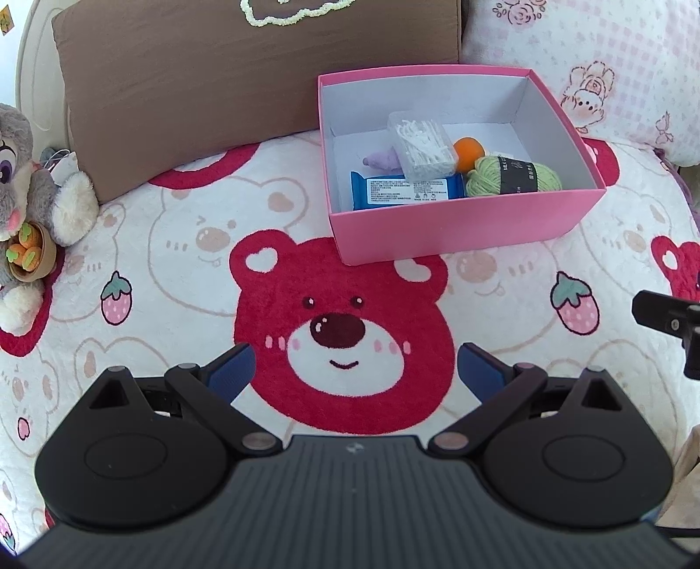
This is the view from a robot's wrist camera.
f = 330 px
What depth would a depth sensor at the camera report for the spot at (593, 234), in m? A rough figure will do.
0.35 meters
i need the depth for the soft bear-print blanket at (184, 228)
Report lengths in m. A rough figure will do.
0.40 meters
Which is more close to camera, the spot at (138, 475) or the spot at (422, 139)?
The spot at (138, 475)
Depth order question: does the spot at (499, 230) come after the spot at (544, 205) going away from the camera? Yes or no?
Yes
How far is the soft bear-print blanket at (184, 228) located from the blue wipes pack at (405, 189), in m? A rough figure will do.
0.29 meters
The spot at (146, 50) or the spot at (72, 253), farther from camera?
The spot at (72, 253)
